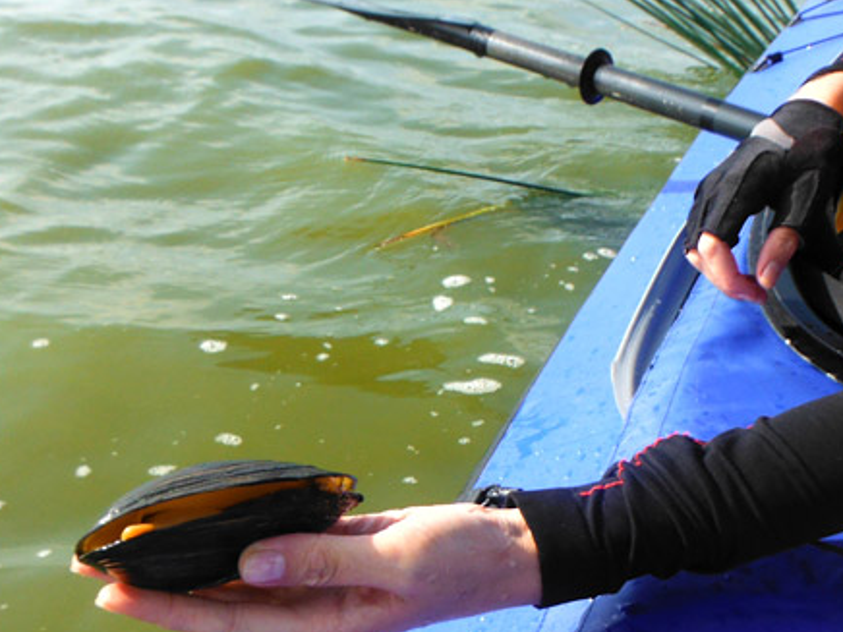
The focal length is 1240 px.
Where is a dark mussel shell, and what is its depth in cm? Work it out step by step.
Pixel: (211, 520)
Opposite edges: (78, 557), (352, 480)
Size in pixels = √((352 - 78)² + (557 - 480)²) = 285 px
Actual size ≈ 11.7 cm
Depth = focal length · actual size / size in pixels = 1240 · 11.7 / 285 = 50.9 cm
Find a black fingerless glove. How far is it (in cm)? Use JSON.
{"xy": [774, 174], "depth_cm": 75.9}
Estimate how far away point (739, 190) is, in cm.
74.6
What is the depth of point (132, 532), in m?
0.490
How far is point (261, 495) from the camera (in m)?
0.522
